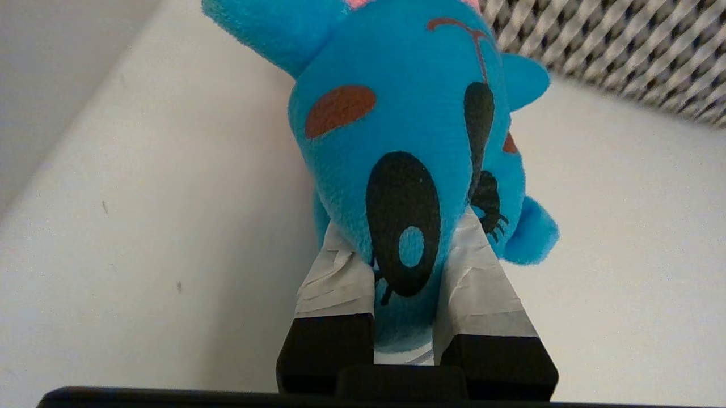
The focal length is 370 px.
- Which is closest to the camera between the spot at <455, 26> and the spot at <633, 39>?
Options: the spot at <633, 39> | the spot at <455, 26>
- the spot at <455, 26>
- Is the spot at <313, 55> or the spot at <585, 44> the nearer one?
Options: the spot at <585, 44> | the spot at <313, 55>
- the spot at <313, 55>
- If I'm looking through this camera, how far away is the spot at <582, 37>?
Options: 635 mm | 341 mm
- 341 mm
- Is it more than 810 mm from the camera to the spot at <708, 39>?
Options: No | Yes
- No
